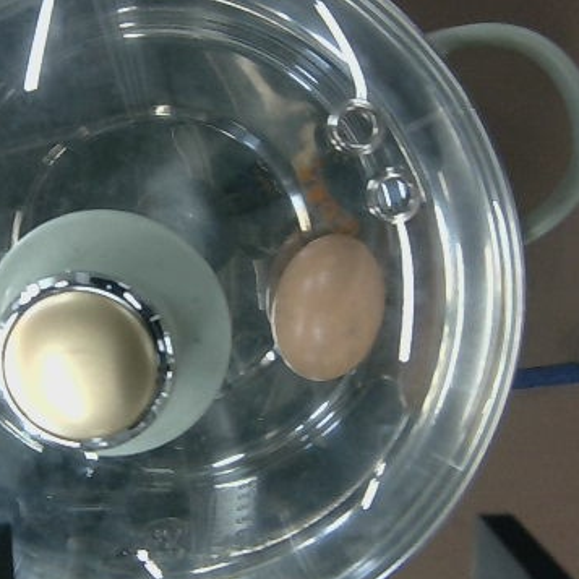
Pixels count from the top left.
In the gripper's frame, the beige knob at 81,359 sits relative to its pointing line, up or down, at 34 millimetres up.
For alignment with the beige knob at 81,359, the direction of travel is left.
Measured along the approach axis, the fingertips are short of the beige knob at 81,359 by 16 millimetres.
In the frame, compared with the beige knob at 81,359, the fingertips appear lower.
